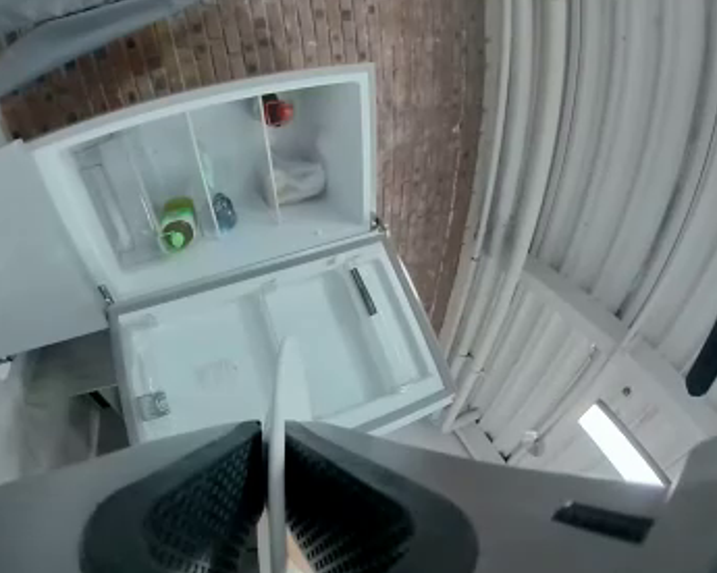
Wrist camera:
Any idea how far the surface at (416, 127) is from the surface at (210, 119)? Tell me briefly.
They're about 99.3 cm apart.
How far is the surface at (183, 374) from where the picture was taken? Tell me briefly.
The depth is 64.4 cm.
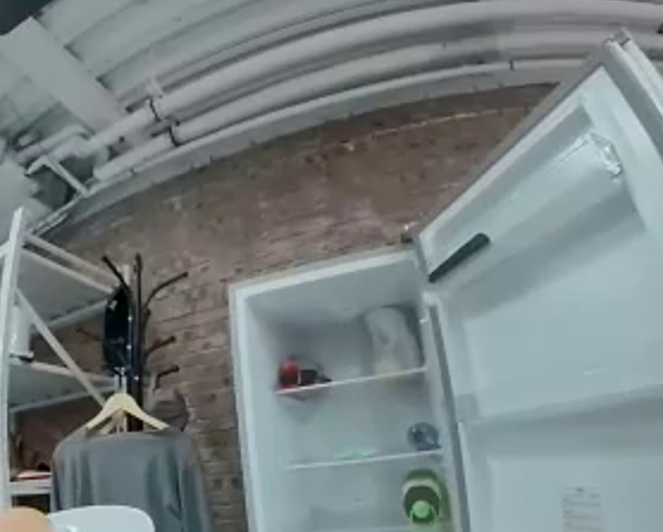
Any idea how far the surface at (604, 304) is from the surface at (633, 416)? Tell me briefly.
They're about 13.1 cm apart.
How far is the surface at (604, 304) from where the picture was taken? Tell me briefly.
The depth is 37.9 cm.
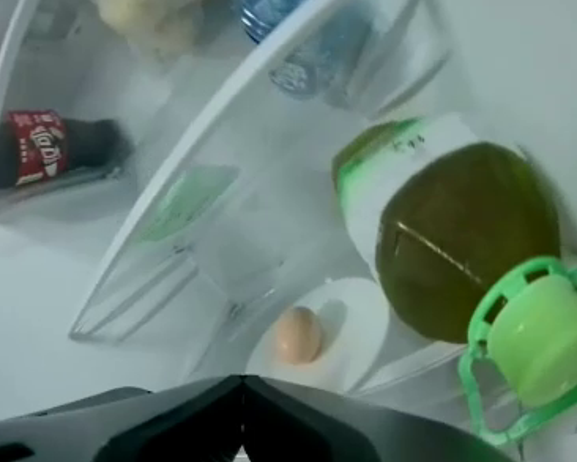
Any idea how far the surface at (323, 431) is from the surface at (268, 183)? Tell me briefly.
They're about 35.6 cm apart.
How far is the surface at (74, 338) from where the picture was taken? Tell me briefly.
The depth is 19.1 cm.
